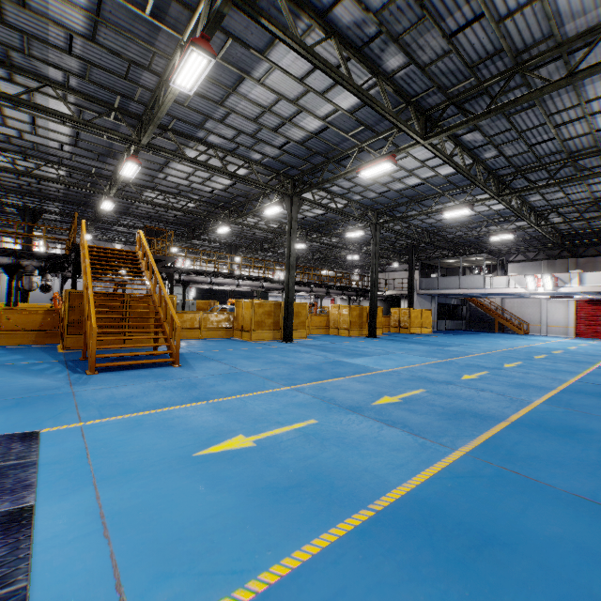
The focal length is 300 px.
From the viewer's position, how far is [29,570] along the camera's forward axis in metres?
2.08

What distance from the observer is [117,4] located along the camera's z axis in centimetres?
739

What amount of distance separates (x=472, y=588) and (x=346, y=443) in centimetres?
225

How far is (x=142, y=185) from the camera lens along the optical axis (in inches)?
736

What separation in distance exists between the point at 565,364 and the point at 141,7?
60.7 ft

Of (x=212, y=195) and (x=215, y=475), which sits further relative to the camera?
(x=212, y=195)

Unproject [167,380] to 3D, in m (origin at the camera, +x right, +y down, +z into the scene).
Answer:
(-3.24, 1.96, 7.33)

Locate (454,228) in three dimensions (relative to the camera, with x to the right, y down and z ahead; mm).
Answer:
(13060, -6074, 25406)

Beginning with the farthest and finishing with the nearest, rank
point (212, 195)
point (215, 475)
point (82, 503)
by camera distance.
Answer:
point (212, 195) → point (215, 475) → point (82, 503)

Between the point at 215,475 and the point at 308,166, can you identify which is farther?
the point at 308,166

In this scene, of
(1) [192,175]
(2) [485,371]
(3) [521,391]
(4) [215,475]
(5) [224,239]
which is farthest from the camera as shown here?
(5) [224,239]

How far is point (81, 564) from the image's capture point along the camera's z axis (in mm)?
2156

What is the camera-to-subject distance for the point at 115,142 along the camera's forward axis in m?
13.7

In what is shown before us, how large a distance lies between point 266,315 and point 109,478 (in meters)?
13.7

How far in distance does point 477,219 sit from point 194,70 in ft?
73.2

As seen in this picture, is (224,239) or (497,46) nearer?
(497,46)

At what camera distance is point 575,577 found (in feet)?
7.25

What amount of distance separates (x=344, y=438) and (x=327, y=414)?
3.21ft

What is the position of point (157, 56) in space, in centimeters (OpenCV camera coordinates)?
(-425, -724, 892)

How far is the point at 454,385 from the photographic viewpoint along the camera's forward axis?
8.02 m

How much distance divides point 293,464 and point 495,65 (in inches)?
461

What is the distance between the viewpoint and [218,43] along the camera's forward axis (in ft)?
27.5

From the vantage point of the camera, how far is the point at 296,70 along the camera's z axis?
925 centimetres
